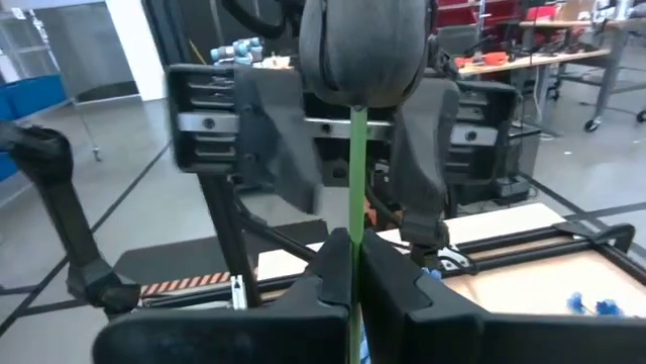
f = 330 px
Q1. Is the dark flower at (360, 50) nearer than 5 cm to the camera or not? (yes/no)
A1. No

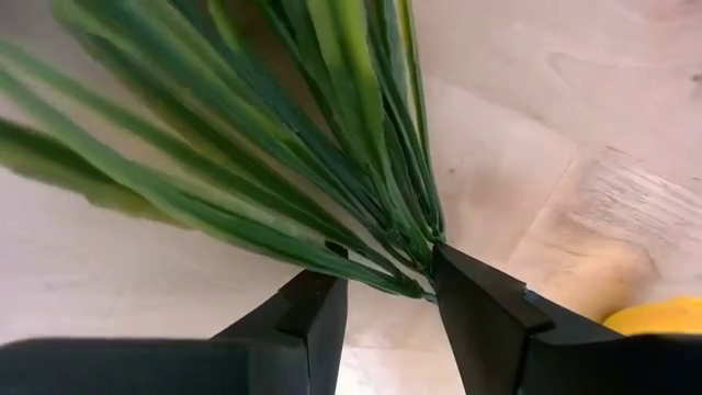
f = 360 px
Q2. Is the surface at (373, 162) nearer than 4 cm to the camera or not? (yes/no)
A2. No

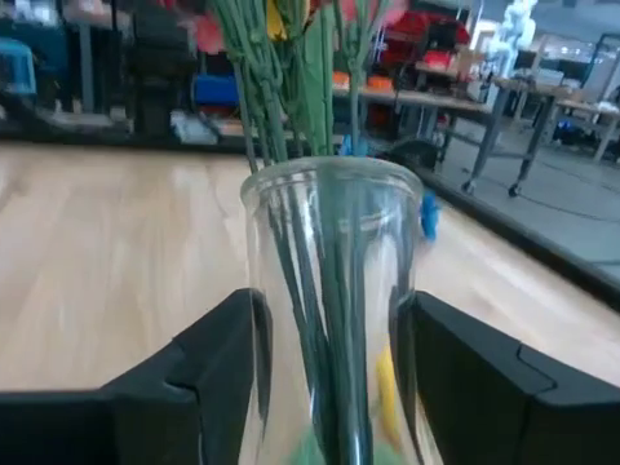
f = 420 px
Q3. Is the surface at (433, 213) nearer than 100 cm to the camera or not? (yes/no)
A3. Yes

